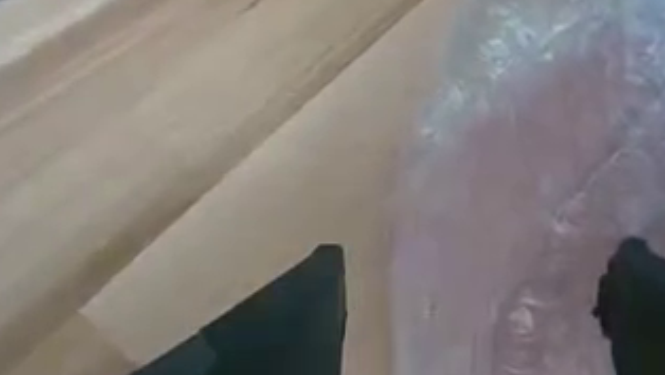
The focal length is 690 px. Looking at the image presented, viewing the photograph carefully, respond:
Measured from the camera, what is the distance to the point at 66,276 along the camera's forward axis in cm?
13.0

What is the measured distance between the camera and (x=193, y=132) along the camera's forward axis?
15.1cm

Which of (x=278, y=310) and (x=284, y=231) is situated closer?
(x=278, y=310)

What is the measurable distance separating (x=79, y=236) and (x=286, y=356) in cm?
7.4

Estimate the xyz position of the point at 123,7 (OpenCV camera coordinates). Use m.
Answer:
(-0.044, -0.038, 0.149)

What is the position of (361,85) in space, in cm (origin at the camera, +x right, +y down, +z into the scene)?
(0.8, -2.7, 18.0)

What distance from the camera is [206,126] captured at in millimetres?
153

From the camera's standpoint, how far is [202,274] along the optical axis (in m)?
0.145

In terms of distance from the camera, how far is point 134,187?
0.464ft

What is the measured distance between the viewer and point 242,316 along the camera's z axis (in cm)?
8.0

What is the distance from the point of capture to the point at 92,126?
13.9cm

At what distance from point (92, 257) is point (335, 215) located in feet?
0.184

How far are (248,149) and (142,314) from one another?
0.043 meters

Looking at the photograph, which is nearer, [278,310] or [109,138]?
[278,310]

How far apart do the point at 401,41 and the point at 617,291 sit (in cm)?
11.4

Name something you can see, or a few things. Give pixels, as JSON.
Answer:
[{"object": "wrap", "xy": [481, 244]}]

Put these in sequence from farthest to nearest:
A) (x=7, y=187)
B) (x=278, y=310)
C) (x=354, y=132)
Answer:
(x=354, y=132)
(x=7, y=187)
(x=278, y=310)

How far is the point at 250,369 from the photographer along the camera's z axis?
67mm
